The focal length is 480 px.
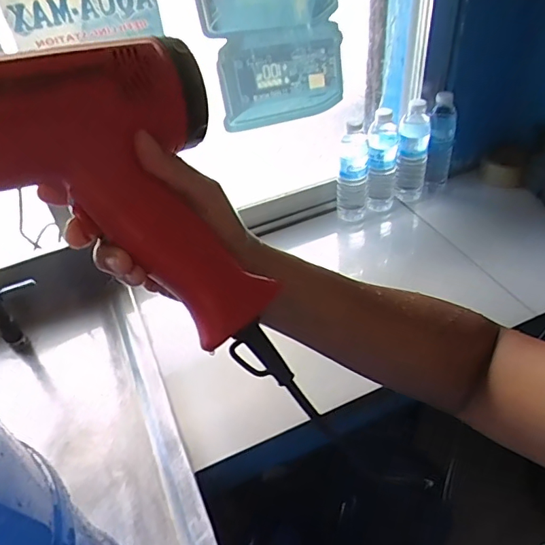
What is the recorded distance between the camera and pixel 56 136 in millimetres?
252

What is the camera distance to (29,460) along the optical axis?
36.4 centimetres

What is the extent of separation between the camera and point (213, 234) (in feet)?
0.960

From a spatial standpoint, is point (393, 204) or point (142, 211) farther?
point (393, 204)

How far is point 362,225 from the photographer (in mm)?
992

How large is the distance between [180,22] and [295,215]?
0.403 m

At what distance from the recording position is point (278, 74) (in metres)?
0.808

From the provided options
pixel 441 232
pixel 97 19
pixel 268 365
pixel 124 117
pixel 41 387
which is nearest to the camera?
pixel 124 117

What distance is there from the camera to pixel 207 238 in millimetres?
290

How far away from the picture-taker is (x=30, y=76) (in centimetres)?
24.3

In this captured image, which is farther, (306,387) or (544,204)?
(544,204)

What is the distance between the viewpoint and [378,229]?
99.0 cm

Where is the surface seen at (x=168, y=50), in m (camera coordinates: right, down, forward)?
(-0.061, -0.130, 0.283)

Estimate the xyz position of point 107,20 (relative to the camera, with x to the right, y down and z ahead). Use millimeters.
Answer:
(-226, -344, 659)

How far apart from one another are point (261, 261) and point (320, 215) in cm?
70.4

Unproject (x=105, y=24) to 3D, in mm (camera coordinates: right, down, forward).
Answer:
(-230, -341, 663)

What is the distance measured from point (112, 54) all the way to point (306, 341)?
228 mm

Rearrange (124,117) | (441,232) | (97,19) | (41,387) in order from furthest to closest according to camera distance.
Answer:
(441,232) → (41,387) → (97,19) → (124,117)

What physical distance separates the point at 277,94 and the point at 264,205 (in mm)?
210

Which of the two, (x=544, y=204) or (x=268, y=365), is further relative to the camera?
(x=544, y=204)

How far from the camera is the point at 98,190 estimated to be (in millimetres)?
266

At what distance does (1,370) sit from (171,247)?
58.3 centimetres

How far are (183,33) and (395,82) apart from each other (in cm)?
47.6
